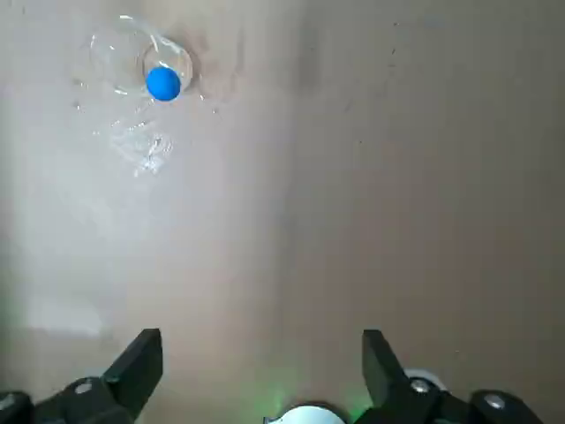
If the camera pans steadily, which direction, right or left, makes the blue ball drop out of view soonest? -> Right
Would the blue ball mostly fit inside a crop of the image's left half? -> Yes
